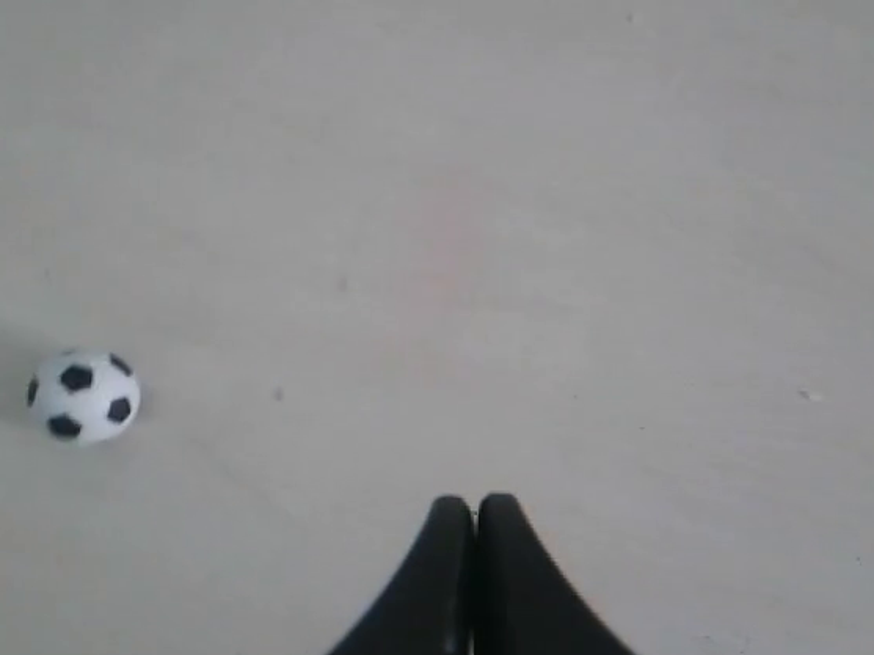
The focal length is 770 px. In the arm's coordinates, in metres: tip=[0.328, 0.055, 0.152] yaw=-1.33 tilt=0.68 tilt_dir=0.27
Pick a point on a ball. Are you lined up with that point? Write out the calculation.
Ball: at (83, 393)
Spot straight below the gripper: (481, 582)
Error right in the image ≈ -0.134 m
Error up in the image ≈ 0.060 m
Image right, in the arm's axes = (cos(yaw), sin(yaw)) = (cos(-1.33), sin(-1.33)) = (0.238, -0.971)
Image up, in the arm's axes = (-sin(yaw), cos(yaw)) = (0.971, 0.238)
Move = error right · image right + error up · image up = -0.134 · (0.238, -0.971) + 0.060 · (0.971, 0.238) = (0.026, 0.144) m
Goal = tip + move = (0.328, 0.055) + (0.026, 0.144) = (0.354, 0.199) m
Length of the move = √(0.026² + 0.144²) = 0.146 m
Lined up (within 0.02 m)? 0.146 ≥ 0.02, so no
